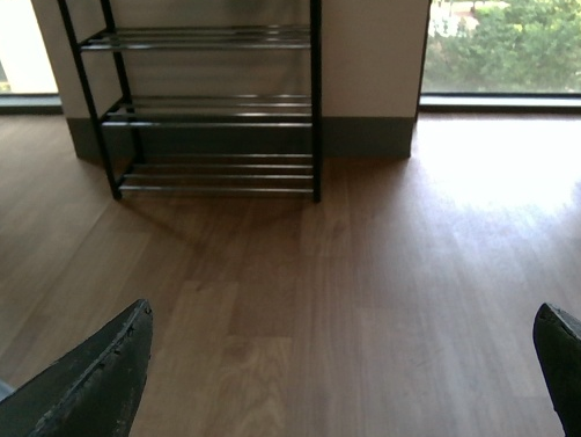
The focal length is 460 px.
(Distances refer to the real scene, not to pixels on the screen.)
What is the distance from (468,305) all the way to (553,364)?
74.0 centimetres

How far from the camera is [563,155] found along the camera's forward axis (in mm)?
1245

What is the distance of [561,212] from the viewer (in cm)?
100.6

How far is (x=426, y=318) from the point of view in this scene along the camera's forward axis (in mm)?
757

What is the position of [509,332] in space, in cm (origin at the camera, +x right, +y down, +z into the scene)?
(35.1, 18.2, 72.6)

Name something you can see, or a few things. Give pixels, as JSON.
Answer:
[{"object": "shoe rack", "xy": [207, 67]}]

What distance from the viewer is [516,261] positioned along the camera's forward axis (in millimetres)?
866

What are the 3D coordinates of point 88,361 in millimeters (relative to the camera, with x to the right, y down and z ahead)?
(-33, 24, 77)

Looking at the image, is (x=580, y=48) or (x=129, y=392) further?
(x=580, y=48)

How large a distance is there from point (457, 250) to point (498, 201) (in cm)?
23.6

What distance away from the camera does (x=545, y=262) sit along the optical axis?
0.860m

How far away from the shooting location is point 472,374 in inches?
26.18

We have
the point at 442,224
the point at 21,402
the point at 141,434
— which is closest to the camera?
the point at 21,402

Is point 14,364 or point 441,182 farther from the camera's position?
point 441,182

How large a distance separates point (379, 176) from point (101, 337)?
43.57 inches

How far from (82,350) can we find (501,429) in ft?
2.149

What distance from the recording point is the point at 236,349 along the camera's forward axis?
2.354 ft

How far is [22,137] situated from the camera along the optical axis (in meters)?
1.377
